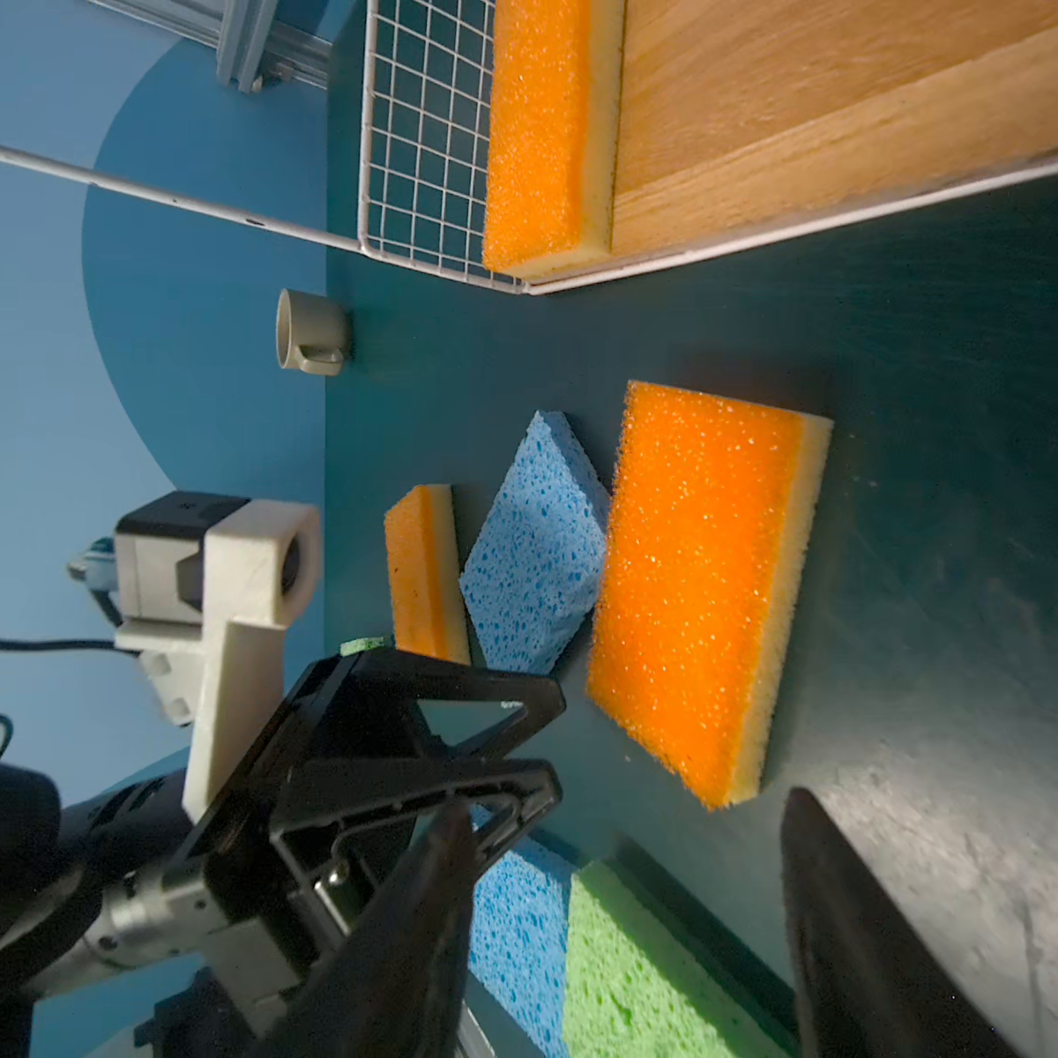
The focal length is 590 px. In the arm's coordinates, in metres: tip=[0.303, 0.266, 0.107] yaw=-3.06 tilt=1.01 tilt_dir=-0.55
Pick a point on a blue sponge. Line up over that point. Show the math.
Blue sponge: at (536, 560)
Spot straight below the gripper: (902, 702)
Error right in the image ≈ -0.156 m
Error up in the image ≈ 0.028 m
Image right, in the arm's axes = (cos(yaw), sin(yaw)) = (cos(-3.06), sin(-3.06)) = (-0.997, -0.082)
Image up, in the arm's axes = (-sin(yaw), cos(yaw)) = (0.082, -0.997)
Move = error right × image right + error up × image up = -0.156 × (-0.997, -0.082) + 0.028 × (0.082, -0.997) = (0.158, -0.015) m
Goal = tip + move = (0.303, 0.266) + (0.158, -0.015) = (0.461, 0.251) m
Length of the move = √(0.158² + (-0.015)²) = 0.159 m
Lined up before the move (within 0.02 m)? 0.159 ≥ 0.02, so no
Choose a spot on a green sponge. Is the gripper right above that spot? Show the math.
Green sponge: at (642, 1001)
Spot straight below the gripper: (902, 702)
Error right in the image ≈ -0.083 m
Error up in the image ≈ -0.109 m
Image right, in the arm's axes = (cos(yaw), sin(yaw)) = (cos(-3.06), sin(-3.06)) = (-0.997, -0.082)
Image up, in the arm's axes = (-sin(yaw), cos(yaw)) = (0.082, -0.997)
Move = error right × image right + error up × image up = -0.083 × (-0.997, -0.082) + (-0.109) × (0.082, -0.997) = (0.074, 0.115) m
Goal = tip + move = (0.303, 0.266) + (0.074, 0.115) = (0.377, 0.381) m
Length of the move = √(0.074² + 0.115²) = 0.137 m
Lined up (within 0.02 m)? 0.137 ≥ 0.02, so no
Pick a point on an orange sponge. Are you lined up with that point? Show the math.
Orange sponge: at (718, 468)
Spot straight below the gripper: (902, 702)
Error right in the image ≈ -0.042 m
Error up in the image ≈ 0.059 m
Image right, in the arm's axes = (cos(yaw), sin(yaw)) = (cos(-3.06), sin(-3.06)) = (-0.997, -0.082)
Image up, in the arm's axes = (-sin(yaw), cos(yaw)) = (0.082, -0.997)
Move = error right × image right + error up × image up = -0.042 × (-0.997, -0.082) + 0.059 × (0.082, -0.997) = (0.047, -0.055) m
Goal = tip + move = (0.303, 0.266) + (0.047, -0.055) = (0.350, 0.211) m
Length of the move = √(0.047² + (-0.055)²) = 0.072 m
Lined up (within 0.02 m)? 0.072 ≥ 0.02, so no
